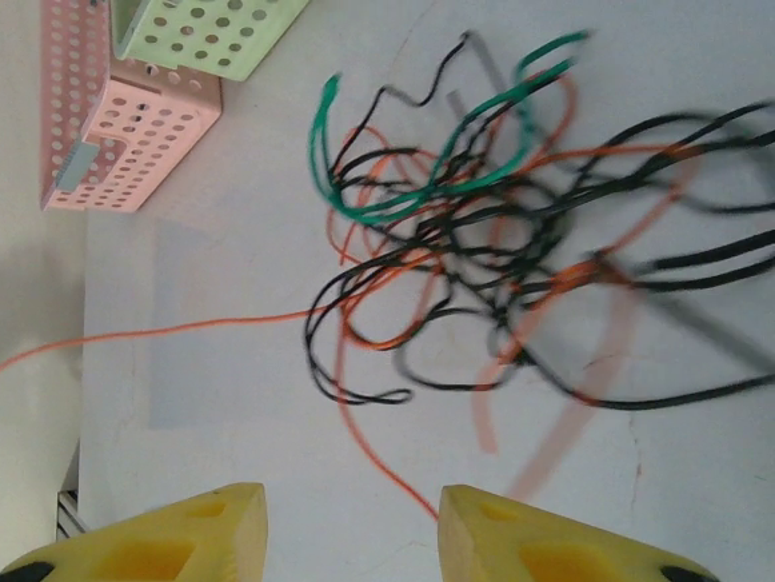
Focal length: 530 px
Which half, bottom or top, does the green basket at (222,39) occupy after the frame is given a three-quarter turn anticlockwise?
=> top
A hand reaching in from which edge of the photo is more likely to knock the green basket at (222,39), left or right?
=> left
